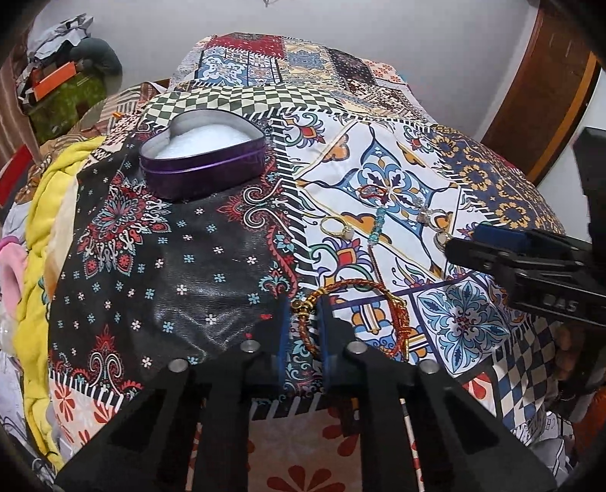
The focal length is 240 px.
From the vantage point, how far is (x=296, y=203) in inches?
6.81

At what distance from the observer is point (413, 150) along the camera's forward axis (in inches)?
9.39

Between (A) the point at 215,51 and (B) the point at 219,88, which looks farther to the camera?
(A) the point at 215,51

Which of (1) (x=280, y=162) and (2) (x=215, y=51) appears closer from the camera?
(1) (x=280, y=162)

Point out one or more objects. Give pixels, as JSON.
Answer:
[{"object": "bangle", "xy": [384, 299]}]

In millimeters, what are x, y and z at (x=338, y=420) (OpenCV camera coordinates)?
(17, 83, 89)

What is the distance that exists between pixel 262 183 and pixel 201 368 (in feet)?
0.48

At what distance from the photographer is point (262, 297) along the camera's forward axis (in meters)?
0.12

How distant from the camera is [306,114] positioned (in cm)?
21.9

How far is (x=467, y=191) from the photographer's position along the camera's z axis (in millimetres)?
212

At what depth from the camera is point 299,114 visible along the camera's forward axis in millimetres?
219

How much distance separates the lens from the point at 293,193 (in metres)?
0.18

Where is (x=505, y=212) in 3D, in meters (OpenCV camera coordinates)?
(0.210, -0.034, 0.175)

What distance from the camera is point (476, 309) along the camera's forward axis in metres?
0.13

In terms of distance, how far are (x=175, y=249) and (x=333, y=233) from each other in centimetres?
10.6

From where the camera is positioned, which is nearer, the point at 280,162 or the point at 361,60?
the point at 280,162

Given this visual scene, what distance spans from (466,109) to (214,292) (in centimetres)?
234.9

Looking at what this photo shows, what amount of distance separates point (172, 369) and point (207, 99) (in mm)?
292
